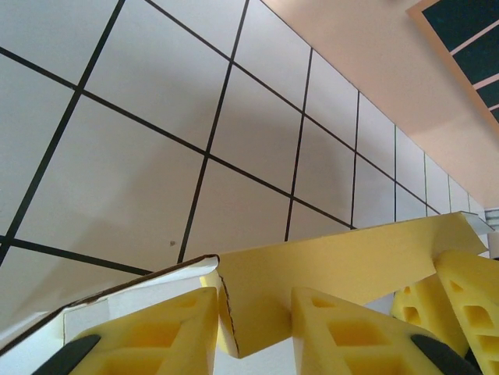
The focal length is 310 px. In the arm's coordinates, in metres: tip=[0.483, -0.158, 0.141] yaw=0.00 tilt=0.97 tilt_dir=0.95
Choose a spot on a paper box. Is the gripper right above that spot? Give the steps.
Paper box: pixel (357, 266)
Where the gripper would land: (252, 301)
Gap right in the picture: about 0.050 m
Gap up in the picture: about 0.011 m
Picture right, in the arm's axes = (cos(yaw), sin(yaw)) = (cos(0.00), sin(0.00)) = (1.000, 0.000)
Picture up, in the arm's axes = (-sin(yaw), cos(yaw)) = (0.000, 1.000)
Move = gap right * picture right + gap up * picture up = 0.050 * (1.000, 0.000) + 0.011 * (0.000, 1.000) = (0.050, 0.011) m
New position = tip + move = (0.483, -0.158) + (0.050, 0.011) = (0.533, -0.147) m
Distance to move = sqrt(0.050^2 + 0.011^2) = 0.051 m
Lined up (within 0.02 m)? 0.051 >= 0.02, so no
